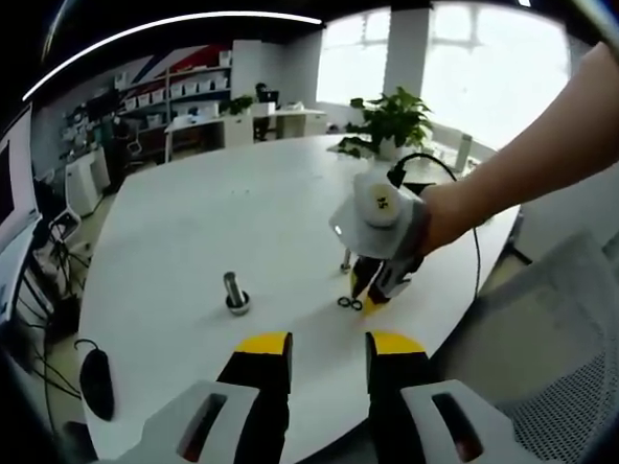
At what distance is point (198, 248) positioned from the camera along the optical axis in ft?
1.308

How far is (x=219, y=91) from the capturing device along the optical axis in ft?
13.253

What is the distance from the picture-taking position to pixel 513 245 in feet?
4.832

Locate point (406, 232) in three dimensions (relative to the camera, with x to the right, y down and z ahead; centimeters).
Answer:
(8.3, 0.0, 17.9)

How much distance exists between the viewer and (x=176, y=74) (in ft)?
10.728

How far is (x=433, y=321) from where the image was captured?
276 mm

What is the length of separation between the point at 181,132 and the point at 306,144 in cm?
409.0

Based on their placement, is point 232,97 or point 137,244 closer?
point 137,244

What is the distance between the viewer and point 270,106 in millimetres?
2731

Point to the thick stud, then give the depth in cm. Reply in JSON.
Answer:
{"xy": [234, 294], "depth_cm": 27.0}

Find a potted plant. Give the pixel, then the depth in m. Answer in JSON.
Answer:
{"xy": [392, 120], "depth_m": 0.815}

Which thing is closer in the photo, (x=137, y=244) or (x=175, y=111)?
(x=137, y=244)

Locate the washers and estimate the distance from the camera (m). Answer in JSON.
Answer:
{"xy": [348, 301], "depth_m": 0.313}

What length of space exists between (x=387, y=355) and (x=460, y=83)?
2.909 m

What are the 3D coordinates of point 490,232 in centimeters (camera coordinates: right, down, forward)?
(52.5, -0.1, 48.6)

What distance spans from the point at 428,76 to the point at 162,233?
117.95 inches

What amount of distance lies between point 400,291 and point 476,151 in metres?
2.573

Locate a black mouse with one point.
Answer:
[96,370]

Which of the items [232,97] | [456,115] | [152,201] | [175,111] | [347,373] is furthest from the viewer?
[232,97]

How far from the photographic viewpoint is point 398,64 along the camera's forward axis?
2.090 metres

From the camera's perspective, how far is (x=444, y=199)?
185 millimetres
